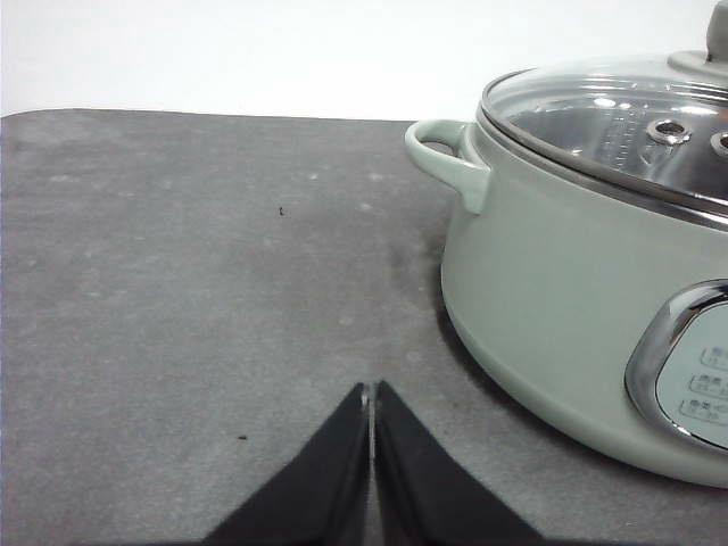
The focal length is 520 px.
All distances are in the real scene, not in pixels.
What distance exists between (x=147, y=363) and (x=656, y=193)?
26.6 centimetres

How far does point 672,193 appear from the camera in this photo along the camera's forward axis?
17.9 cm

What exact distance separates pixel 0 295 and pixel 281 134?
38.1 cm

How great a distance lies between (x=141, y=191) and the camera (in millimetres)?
481

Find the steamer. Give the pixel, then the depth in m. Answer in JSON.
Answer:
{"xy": [592, 249], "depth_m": 0.203}

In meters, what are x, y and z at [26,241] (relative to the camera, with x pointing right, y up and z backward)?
(-0.267, 0.023, -0.394)

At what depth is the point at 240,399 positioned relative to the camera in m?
0.28

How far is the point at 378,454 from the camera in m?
0.10

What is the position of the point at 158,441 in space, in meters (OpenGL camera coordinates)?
(-0.106, -0.082, -0.250)

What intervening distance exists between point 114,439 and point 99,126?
50.2 cm

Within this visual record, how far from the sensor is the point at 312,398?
10.96 inches

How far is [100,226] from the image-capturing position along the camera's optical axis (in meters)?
0.42

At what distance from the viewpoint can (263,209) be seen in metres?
0.47

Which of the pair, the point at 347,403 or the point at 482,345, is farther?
the point at 482,345

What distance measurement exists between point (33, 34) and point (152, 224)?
1.287 feet

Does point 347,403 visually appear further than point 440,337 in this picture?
No

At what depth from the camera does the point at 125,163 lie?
53.6cm

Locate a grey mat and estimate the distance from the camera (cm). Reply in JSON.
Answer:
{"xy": [193, 284], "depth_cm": 36.1}

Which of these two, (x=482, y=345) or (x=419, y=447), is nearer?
(x=419, y=447)
